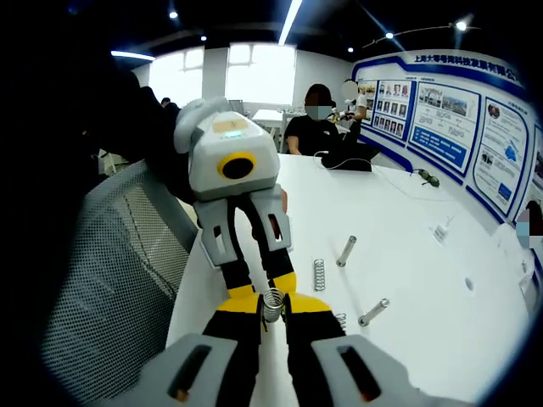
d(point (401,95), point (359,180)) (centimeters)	293
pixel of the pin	(347,249)
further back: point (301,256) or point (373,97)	point (373,97)
